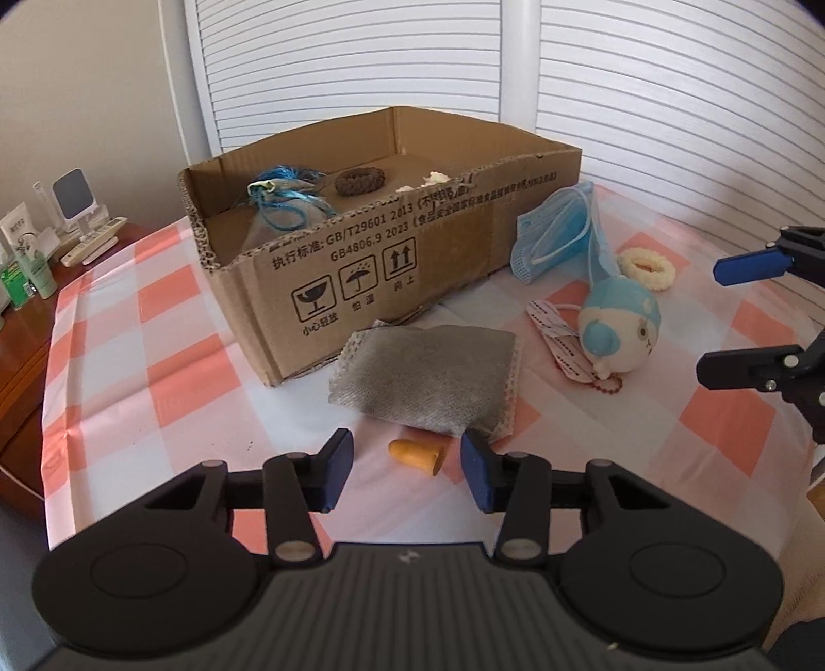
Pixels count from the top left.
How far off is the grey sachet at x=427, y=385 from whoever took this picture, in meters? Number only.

0.173

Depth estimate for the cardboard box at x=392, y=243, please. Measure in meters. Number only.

0.181

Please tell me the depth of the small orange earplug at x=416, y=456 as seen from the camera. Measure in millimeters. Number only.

157

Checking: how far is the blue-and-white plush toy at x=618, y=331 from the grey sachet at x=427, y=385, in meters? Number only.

0.095

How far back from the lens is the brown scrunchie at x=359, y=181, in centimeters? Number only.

31.8

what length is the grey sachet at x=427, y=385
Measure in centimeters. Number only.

9.1

